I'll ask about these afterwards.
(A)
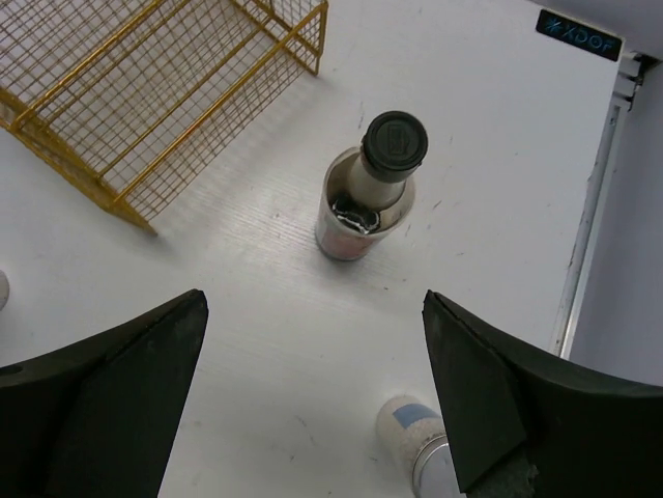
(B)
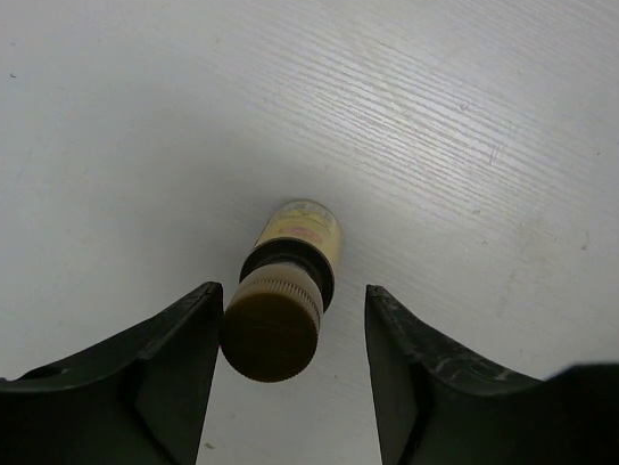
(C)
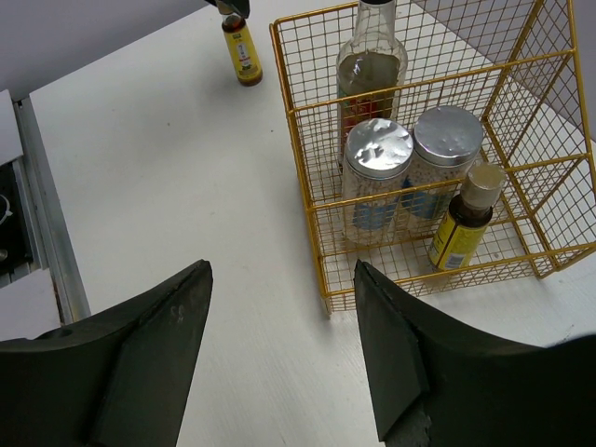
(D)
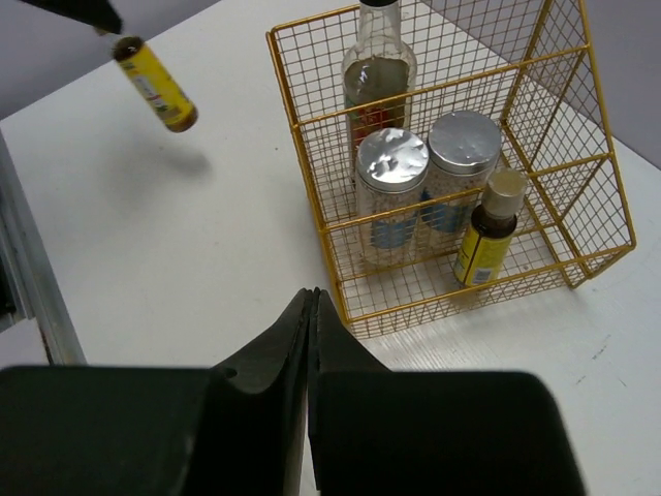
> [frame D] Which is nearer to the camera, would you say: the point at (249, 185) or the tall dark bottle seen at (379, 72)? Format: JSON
{"estimate": "tall dark bottle seen at (379, 72)"}
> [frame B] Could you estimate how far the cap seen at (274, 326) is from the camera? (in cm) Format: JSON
{"estimate_cm": 12.4}
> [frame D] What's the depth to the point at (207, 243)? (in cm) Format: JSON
{"estimate_cm": 52.7}
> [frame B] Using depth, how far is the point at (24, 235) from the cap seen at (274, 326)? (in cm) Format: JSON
{"estimate_cm": 23.7}
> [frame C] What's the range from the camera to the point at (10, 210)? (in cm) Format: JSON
{"estimate_cm": 56.5}
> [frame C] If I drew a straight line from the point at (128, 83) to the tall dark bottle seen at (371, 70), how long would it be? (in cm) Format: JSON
{"estimate_cm": 53.4}
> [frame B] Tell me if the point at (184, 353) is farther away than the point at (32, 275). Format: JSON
{"estimate": false}
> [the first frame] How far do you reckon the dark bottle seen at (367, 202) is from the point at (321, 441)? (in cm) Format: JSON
{"estimate_cm": 27.7}
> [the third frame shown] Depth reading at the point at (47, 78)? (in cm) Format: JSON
{"estimate_cm": 73.4}
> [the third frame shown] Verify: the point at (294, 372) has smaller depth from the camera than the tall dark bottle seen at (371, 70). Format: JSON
{"estimate": false}
